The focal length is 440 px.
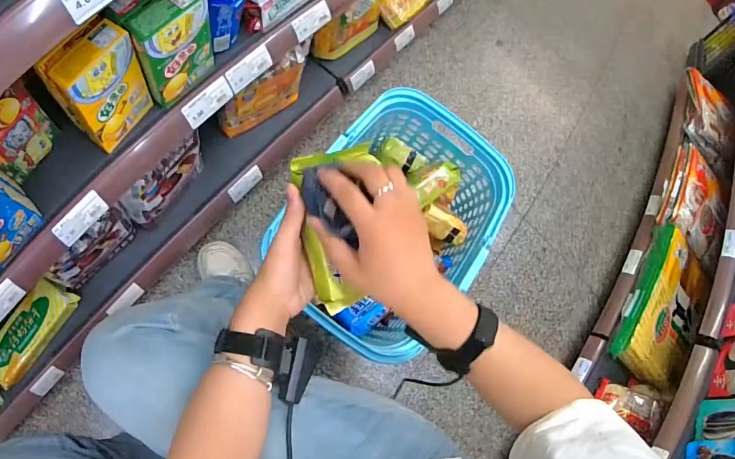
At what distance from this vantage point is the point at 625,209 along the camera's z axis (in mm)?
1236

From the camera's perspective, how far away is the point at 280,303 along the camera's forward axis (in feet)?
1.319

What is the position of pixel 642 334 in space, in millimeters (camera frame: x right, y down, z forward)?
(638, 245, 856)

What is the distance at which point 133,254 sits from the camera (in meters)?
0.720

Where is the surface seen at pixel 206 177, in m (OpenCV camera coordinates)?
(-0.301, -0.096, 0.790)

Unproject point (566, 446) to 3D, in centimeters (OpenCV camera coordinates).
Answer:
(15.7, 16.5, 28.5)

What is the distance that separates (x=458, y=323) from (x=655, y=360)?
814 mm

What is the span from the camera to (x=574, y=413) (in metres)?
0.338

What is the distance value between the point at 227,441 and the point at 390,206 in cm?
23.8

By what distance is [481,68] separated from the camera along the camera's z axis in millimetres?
1212

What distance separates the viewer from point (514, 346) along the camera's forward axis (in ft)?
1.213

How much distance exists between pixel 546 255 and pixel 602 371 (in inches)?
13.21

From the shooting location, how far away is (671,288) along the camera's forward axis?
91.5 cm

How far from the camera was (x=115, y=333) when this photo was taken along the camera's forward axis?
389 mm

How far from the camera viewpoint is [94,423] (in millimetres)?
732

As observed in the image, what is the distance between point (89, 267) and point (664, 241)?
4.282ft
